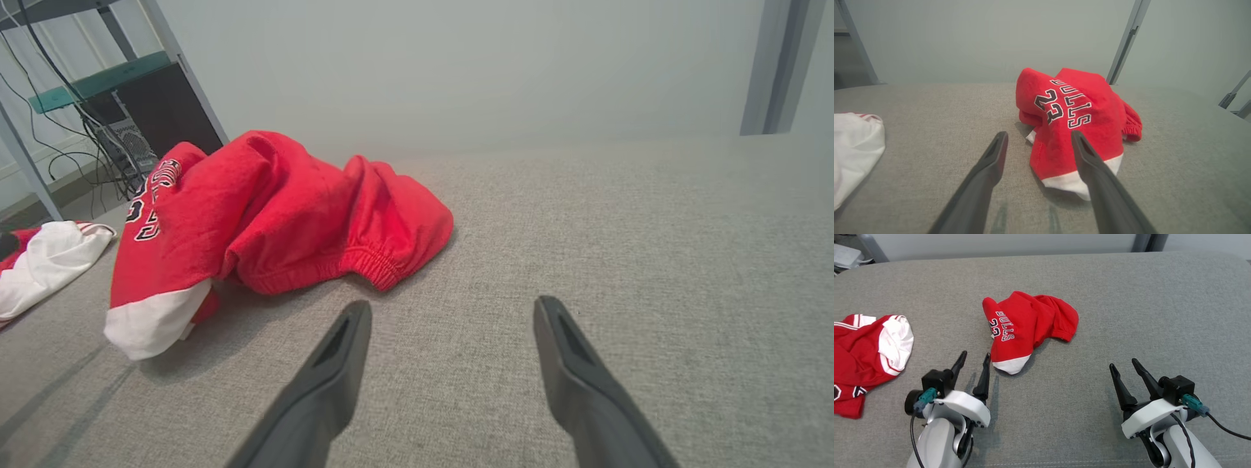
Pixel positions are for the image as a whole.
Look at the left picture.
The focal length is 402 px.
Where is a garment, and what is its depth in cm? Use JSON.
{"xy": [266, 217], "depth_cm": 22.7}
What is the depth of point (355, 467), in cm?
16.6
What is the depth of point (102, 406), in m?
0.23
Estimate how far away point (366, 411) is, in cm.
18.6
